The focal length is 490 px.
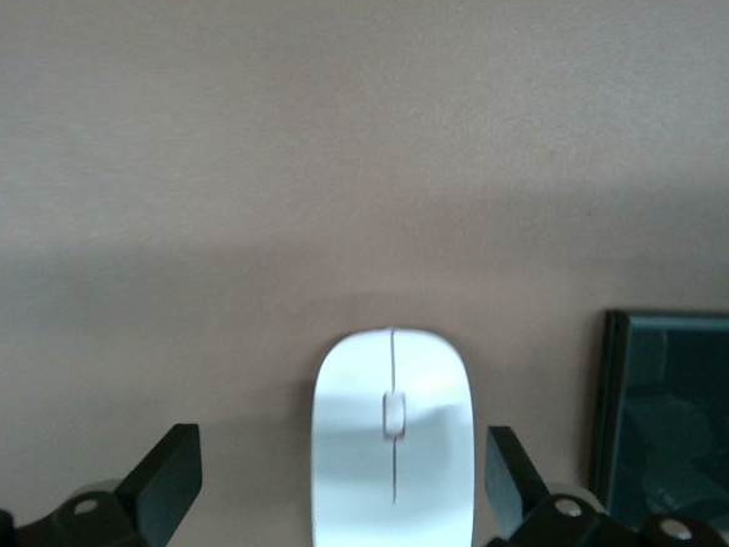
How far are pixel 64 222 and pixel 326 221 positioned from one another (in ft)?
0.31

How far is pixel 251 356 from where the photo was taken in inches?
7.14

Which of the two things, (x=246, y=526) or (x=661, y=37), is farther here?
(x=246, y=526)

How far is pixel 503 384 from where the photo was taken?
18.4cm

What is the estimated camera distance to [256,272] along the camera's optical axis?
6.98 inches

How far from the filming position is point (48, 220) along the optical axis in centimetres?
17.4

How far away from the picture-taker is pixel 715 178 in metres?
0.17

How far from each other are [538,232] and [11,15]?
0.20 metres

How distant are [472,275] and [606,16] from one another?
0.10 m

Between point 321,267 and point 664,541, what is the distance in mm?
124

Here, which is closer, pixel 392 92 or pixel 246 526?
pixel 392 92

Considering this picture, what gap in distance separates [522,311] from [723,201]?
0.08m

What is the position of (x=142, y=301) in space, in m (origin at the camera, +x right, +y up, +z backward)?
(-0.081, -0.010, -0.178)

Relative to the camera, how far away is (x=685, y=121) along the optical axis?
171 millimetres

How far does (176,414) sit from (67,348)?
47mm

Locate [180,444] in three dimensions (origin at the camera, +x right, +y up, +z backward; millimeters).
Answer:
(-52, -49, -139)

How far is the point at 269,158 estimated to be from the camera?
17.2 cm

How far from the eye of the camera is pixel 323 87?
0.554 ft

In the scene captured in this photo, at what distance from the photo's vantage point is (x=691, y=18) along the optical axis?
0.17m

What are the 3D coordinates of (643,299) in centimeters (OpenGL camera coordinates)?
(10.5, -1.0, -18.0)
